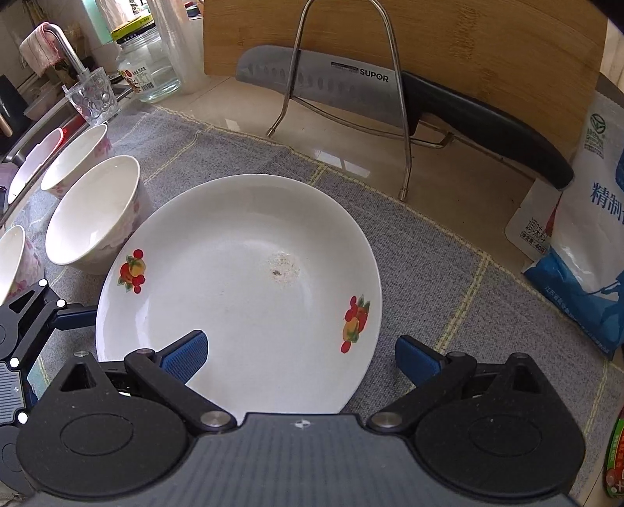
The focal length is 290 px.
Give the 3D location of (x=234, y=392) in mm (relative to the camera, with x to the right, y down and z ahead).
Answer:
(-37, 73, 154)

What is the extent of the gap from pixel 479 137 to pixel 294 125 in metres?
0.18

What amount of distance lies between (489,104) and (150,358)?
0.759 feet

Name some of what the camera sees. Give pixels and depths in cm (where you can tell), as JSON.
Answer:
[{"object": "salt bag", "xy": [585, 250]}, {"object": "white plate", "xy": [242, 296], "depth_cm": 18.2}, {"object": "wire rack", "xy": [295, 60]}, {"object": "white bowl", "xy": [94, 218], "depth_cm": 22.8}]

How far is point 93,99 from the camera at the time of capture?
0.33 m

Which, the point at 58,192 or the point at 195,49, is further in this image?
the point at 195,49

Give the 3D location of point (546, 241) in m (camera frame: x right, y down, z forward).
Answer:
(0.181, -0.018, 0.156)

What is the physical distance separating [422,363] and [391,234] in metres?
0.11

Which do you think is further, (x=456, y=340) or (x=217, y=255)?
(x=217, y=255)

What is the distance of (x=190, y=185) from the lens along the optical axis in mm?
250

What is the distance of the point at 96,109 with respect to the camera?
348mm

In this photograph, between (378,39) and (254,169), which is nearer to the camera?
(378,39)

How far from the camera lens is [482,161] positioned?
0.22 m

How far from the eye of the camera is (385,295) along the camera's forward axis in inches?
6.92

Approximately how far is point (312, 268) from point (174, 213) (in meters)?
0.11

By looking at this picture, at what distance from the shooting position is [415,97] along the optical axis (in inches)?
6.19

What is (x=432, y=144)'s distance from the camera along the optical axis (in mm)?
176

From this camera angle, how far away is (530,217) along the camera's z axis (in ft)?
0.55
